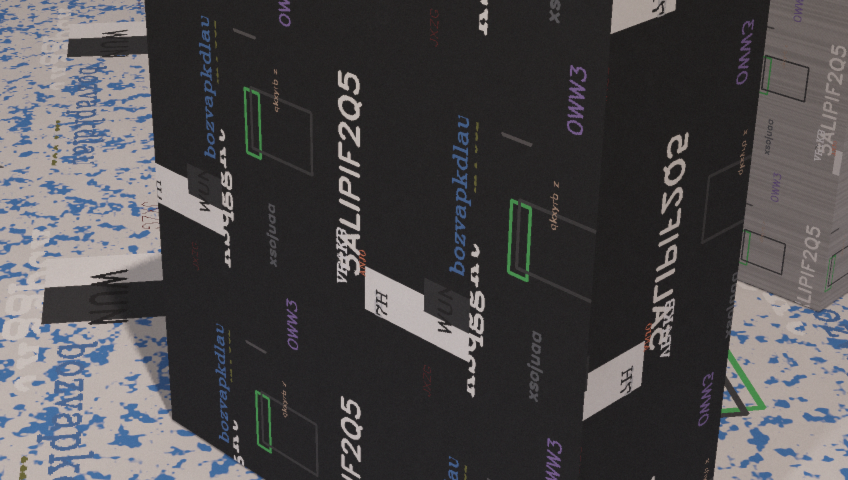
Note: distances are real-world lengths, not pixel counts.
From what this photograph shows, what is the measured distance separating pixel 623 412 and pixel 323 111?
11.1 cm

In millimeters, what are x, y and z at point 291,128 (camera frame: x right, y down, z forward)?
(-36, -30, 438)

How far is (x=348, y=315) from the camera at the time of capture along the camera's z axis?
1.465 feet

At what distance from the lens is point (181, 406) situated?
20.77 inches

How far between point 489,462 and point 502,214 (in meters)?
0.07

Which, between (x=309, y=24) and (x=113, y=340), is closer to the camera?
(x=309, y=24)

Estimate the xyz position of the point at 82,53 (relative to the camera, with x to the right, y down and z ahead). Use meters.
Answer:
(-0.179, -0.098, 0.842)

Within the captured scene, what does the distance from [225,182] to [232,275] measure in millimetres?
30

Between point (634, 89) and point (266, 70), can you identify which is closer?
point (634, 89)

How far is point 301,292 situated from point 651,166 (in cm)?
12.5

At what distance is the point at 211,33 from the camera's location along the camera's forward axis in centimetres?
45.0

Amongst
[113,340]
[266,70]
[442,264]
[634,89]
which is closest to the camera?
[634,89]

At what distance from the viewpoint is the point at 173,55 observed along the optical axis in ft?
1.53

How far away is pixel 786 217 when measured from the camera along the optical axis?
23.74 inches

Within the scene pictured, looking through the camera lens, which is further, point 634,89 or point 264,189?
point 264,189

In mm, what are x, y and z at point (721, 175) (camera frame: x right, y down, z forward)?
(74, -16, 401)

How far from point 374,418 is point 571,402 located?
0.08m

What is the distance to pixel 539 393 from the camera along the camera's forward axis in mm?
400

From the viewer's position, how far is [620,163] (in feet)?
1.20

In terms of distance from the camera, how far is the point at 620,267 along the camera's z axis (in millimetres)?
381

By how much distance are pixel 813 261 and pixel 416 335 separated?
22.9 cm

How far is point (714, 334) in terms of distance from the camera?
16.78 inches

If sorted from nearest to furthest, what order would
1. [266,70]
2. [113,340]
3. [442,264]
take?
1. [442,264]
2. [266,70]
3. [113,340]
